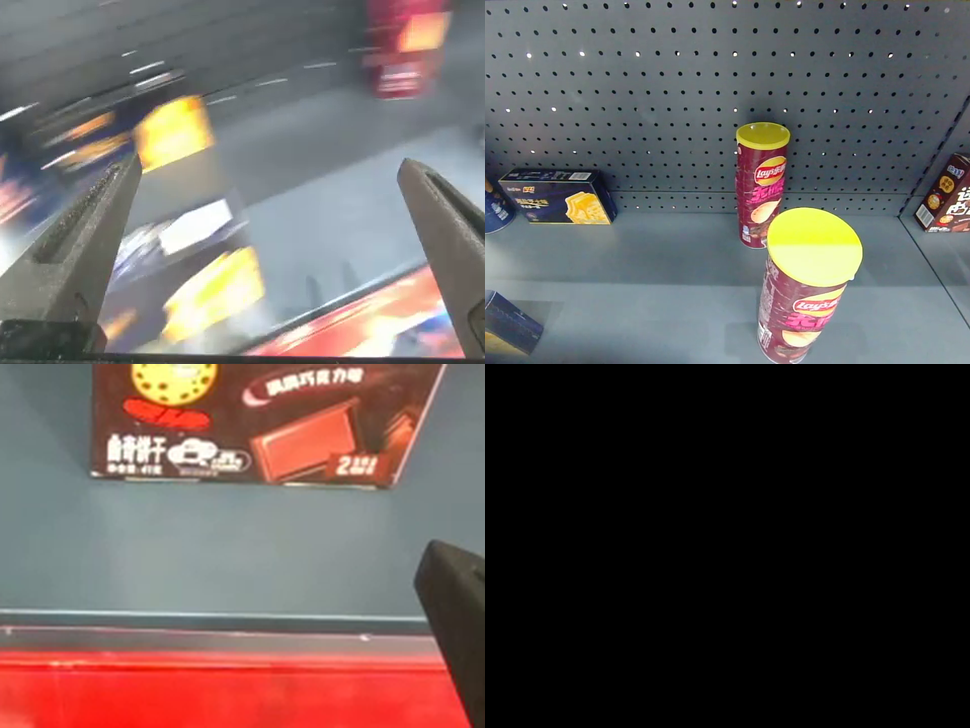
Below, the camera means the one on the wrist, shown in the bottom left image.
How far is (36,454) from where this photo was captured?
0.806 ft

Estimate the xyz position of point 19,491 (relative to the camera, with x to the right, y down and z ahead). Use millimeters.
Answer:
(-73, -19, 234)

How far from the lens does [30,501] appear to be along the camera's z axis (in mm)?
232

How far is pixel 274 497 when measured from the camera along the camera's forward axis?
0.26 meters

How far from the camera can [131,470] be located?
0.804 ft

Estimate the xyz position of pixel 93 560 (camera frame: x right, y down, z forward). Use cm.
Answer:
(-4.6, 0.4, 22.2)

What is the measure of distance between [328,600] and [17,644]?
94 millimetres

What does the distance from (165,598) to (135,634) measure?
0.050ft

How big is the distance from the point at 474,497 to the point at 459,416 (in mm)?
41

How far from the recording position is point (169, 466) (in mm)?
247

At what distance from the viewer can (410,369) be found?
0.24 metres

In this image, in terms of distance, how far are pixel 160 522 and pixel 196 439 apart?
0.03m

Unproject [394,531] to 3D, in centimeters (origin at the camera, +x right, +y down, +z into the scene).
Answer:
(4.7, -0.4, 25.3)

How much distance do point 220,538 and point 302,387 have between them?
2.06 inches

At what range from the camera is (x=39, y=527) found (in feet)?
0.74

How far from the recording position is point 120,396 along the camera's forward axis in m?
0.23

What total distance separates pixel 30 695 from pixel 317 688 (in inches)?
3.38

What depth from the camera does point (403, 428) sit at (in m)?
0.25
